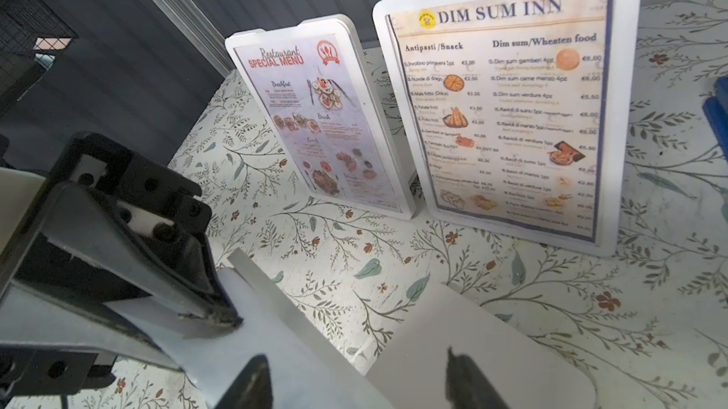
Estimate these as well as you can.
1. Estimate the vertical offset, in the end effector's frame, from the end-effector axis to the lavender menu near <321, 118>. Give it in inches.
down: 1.5 in
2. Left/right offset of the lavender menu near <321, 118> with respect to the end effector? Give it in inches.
left: 1.9 in
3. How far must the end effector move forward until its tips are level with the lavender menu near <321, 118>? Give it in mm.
297 mm
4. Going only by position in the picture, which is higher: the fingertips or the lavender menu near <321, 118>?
the lavender menu near <321, 118>
